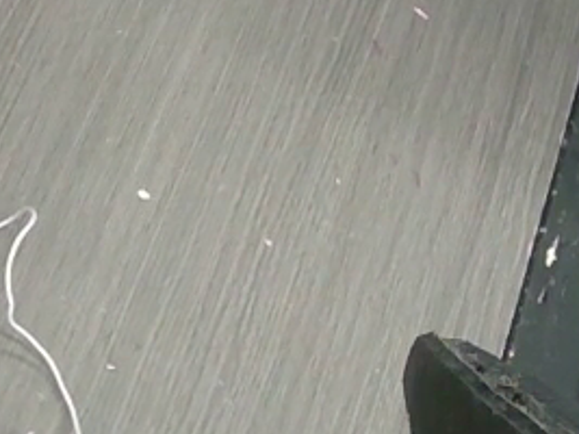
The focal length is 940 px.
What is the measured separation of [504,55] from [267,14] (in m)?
0.134

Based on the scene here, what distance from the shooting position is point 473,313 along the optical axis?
469mm

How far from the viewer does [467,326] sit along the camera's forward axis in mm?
466

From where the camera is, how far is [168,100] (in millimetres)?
445

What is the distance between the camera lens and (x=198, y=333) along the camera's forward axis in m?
0.417

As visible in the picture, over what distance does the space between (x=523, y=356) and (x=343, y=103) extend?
15.2cm

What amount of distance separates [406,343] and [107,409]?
0.146 m

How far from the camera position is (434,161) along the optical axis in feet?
1.599

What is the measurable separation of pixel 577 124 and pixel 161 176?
0.767 ft

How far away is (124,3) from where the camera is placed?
0.452 metres

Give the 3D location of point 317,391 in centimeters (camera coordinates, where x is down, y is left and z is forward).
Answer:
(7.9, -1.2, 43.0)

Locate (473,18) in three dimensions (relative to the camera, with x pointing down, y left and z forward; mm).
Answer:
(-107, -97, 523)

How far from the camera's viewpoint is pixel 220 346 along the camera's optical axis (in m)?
0.419

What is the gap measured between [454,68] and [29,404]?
0.280 m

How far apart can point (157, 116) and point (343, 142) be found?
0.095 metres

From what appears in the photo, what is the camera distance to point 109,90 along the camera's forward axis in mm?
436

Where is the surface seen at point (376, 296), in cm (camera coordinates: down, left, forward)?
(3.8, -4.0, 45.4)

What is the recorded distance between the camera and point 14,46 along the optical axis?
42.6 centimetres
